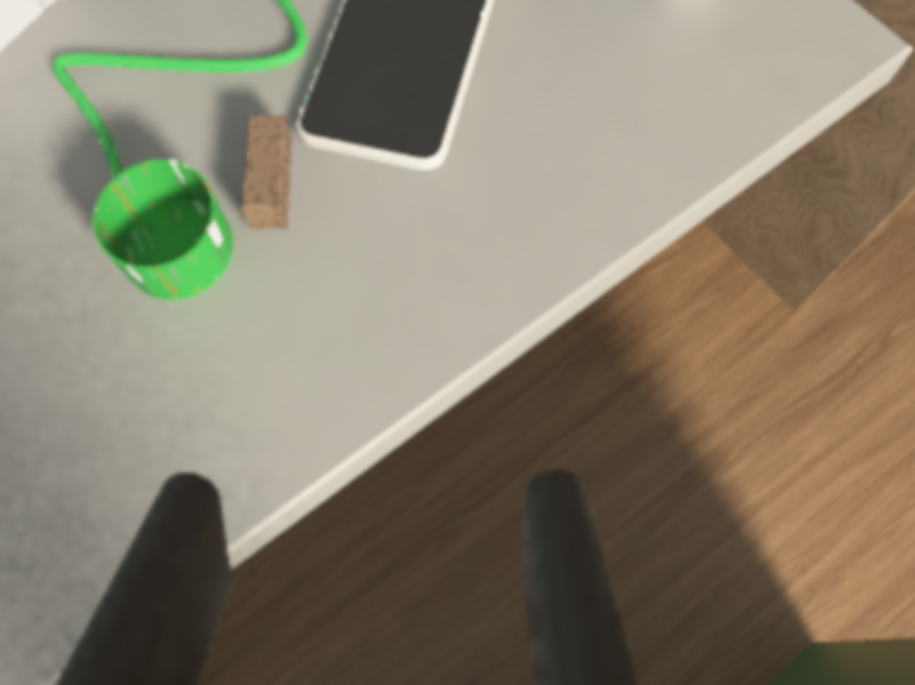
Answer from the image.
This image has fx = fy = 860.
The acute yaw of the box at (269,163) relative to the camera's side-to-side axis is 89°.
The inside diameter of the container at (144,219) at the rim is 5.3 cm.
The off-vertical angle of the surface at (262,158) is 90°.
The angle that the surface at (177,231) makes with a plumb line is 90°.
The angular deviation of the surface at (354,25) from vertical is 90°.
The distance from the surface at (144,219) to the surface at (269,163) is 7.1 cm.
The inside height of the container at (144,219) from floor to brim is 3.4 cm.
